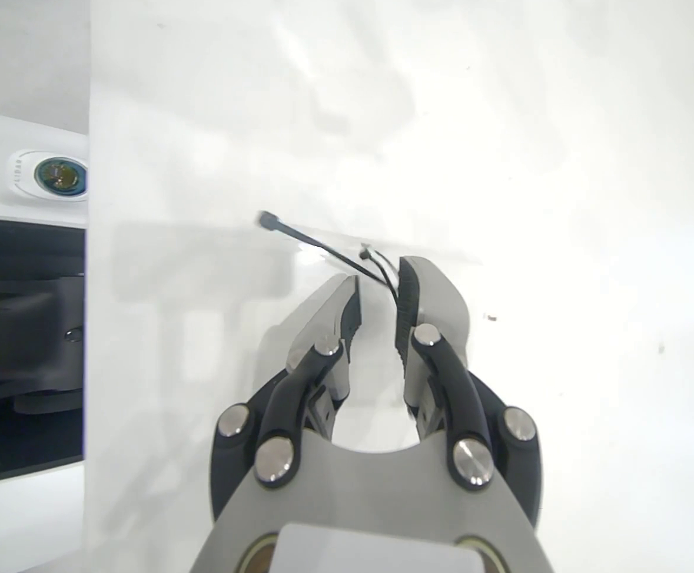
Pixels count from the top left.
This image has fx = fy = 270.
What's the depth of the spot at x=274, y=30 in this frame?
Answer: 13.4 cm or so.
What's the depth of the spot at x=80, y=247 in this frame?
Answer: 43.5 cm or so.
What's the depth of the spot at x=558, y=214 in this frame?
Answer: 18.5 cm or so.
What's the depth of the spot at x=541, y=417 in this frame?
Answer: 18.3 cm or so.
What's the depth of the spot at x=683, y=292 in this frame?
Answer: 22.7 cm or so.
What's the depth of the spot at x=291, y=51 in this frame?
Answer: 13.7 cm or so.
